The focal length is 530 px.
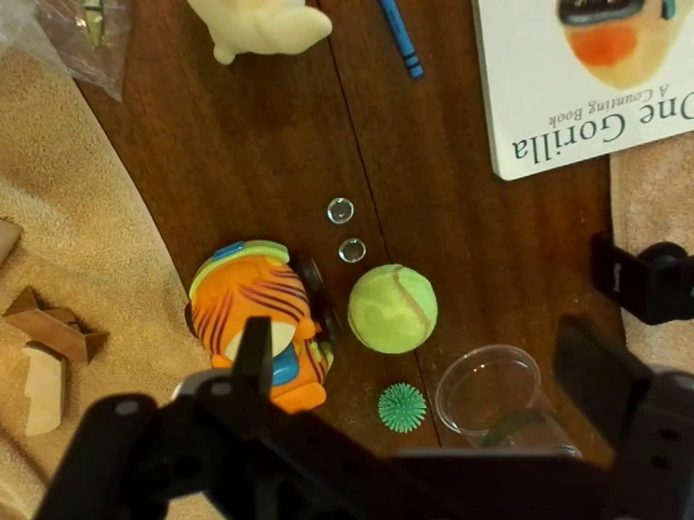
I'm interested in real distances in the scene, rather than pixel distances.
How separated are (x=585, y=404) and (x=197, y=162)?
0.907ft

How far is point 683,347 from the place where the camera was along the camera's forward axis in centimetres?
48.2

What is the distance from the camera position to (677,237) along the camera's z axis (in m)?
0.43

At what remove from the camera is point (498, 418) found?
1.583 ft

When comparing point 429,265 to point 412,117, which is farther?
point 429,265

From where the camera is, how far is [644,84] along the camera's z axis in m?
0.37

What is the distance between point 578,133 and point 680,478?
0.33 m

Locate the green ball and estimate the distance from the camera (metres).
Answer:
[392,309], 0.351 metres

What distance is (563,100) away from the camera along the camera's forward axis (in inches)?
14.32

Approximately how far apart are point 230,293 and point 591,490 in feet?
0.88

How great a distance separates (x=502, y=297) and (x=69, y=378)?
0.34m

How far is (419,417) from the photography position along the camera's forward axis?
0.43 metres

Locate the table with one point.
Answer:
(466, 239)

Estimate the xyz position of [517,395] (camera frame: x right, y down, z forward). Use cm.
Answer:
(14.9, 12.0, 47.6)

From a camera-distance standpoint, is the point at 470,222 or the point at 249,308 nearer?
the point at 249,308

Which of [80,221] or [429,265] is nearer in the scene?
[80,221]

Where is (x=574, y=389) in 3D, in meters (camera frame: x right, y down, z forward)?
(0.064, 0.037, 0.153)

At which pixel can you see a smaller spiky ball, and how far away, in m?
(403, 407), 0.422 m

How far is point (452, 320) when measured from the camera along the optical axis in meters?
0.43

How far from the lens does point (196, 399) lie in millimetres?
111
